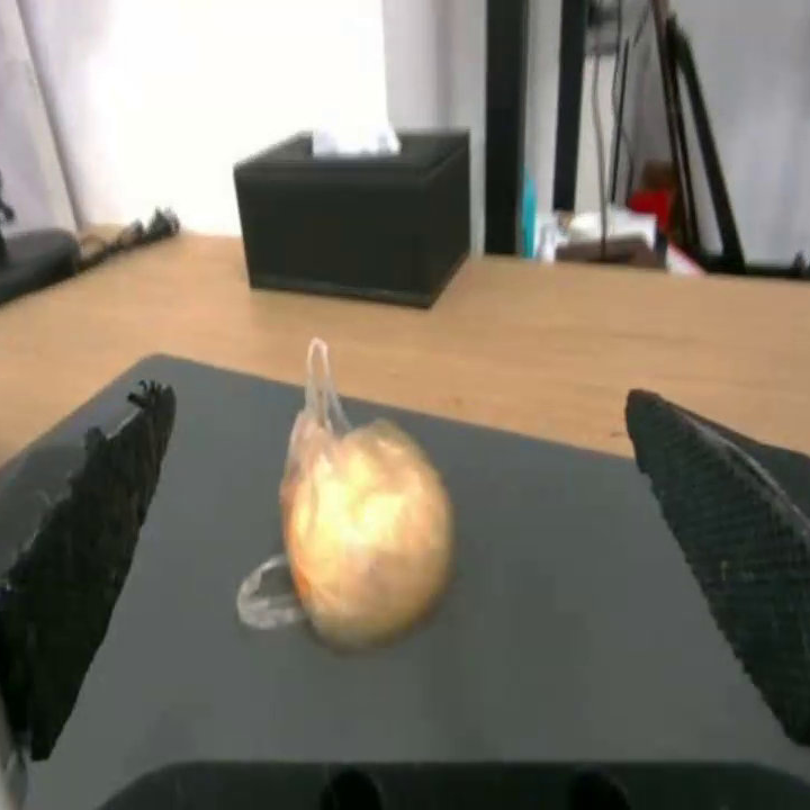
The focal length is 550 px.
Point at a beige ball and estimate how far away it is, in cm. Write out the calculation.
Position in the image: (367, 510)
Edge pixels: (289, 558), (451, 510)
Apparent size = √((451 − 289)² + (558 − 510)²) = 169 px
True size ≈ 7.4 cm
Distance from the camera = focal length × true size / apparent size = 550 × 7.4 / 169 = 24.1 cm
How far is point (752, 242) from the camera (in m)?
2.316
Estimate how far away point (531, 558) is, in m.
0.268
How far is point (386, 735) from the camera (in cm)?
21.4
